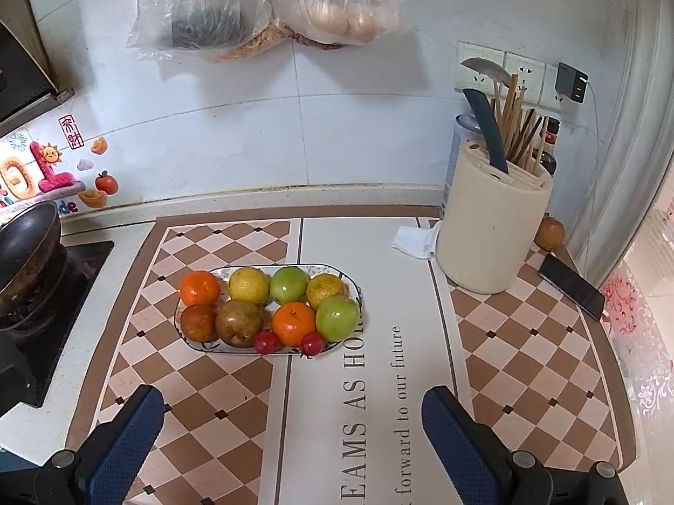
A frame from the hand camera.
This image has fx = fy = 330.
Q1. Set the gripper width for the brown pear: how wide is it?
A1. 63 millimeters

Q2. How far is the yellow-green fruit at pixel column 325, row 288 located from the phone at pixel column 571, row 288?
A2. 461 millimeters

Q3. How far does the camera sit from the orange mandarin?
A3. 421 millimeters

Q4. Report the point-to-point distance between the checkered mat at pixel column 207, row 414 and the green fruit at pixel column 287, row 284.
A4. 208 millimeters

